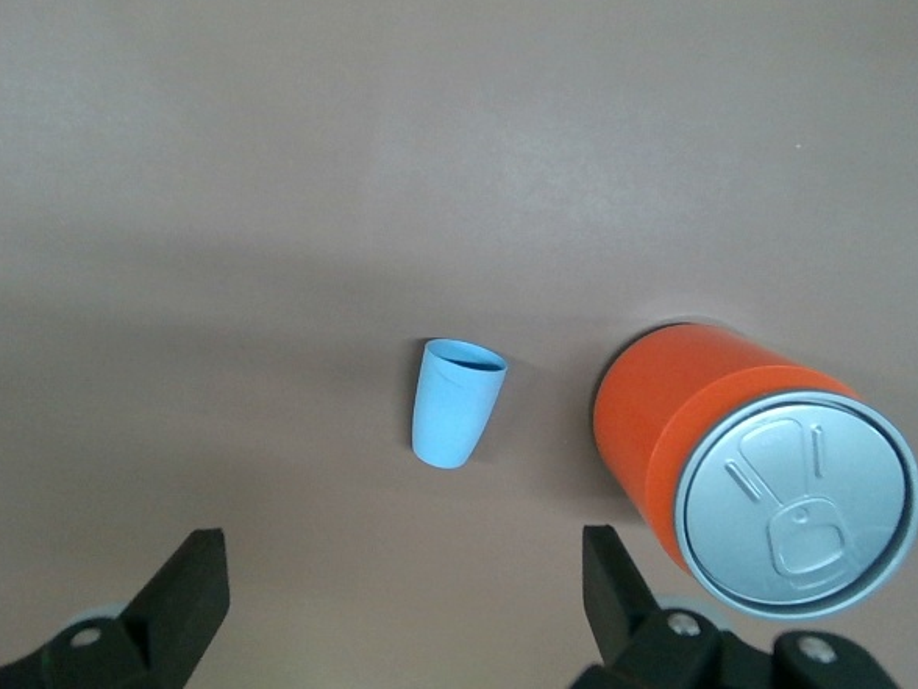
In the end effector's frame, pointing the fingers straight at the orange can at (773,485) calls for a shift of 0.23 meters to the right and 0.08 meters down.
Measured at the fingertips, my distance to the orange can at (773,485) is 0.33 meters.
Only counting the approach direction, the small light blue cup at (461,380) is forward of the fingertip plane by 0.37 meters.
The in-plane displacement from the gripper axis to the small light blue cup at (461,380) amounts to 0.03 meters to the right and 0.04 meters down.
